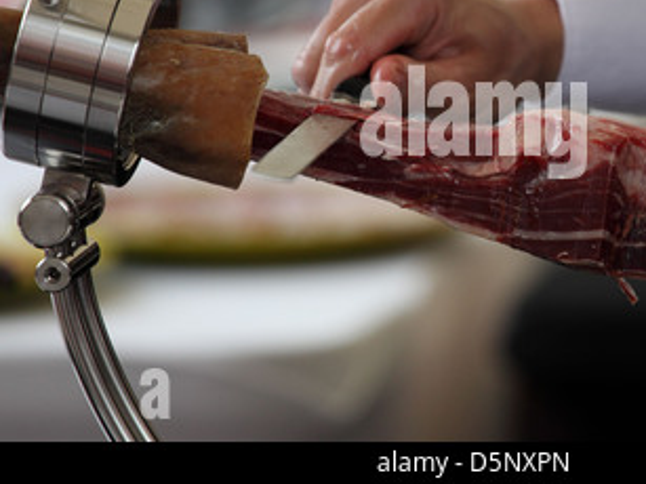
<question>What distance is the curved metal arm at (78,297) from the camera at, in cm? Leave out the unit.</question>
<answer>95.6</answer>
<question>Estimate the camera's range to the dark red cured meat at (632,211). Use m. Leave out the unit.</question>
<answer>1.057</answer>
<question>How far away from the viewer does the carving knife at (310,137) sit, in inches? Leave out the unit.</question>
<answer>38.9</answer>
